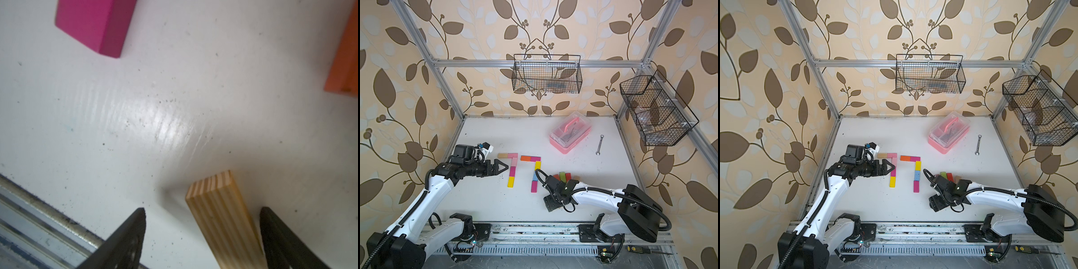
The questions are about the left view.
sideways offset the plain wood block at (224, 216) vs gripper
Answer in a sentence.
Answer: Measured sideways from the fingers, the position of the plain wood block at (224, 216) is 1.3 centimetres to the right.
